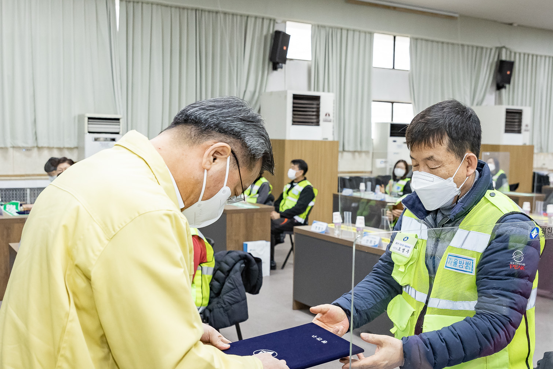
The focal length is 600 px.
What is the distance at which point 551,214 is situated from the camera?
545 centimetres

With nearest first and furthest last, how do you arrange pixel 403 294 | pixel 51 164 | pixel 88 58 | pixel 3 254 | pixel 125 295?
pixel 125 295 → pixel 403 294 → pixel 3 254 → pixel 51 164 → pixel 88 58

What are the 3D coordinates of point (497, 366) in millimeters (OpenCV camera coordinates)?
(501, 414, 1322)

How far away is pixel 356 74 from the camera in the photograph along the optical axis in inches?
420

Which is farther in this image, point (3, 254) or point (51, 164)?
point (51, 164)

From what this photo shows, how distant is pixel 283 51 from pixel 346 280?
597 centimetres

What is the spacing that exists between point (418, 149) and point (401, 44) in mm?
10296

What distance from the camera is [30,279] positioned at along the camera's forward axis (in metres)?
1.07

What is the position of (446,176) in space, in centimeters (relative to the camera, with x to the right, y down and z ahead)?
(45, -2, 157)

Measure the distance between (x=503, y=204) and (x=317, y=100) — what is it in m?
8.21

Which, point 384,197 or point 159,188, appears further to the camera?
point 384,197

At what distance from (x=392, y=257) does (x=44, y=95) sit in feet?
25.7

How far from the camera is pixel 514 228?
127cm

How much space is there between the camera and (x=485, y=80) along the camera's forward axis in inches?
477

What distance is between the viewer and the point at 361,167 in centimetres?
1096

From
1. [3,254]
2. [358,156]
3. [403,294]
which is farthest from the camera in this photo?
[358,156]

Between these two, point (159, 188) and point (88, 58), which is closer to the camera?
point (159, 188)

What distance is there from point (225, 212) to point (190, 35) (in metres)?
4.13

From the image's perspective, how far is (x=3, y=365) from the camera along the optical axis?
109cm

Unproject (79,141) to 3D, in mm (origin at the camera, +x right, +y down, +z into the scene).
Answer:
(-2743, -594, 8481)

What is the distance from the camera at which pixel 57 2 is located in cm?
834

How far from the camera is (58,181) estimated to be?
1.14 meters

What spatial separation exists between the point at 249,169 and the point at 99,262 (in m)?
0.43
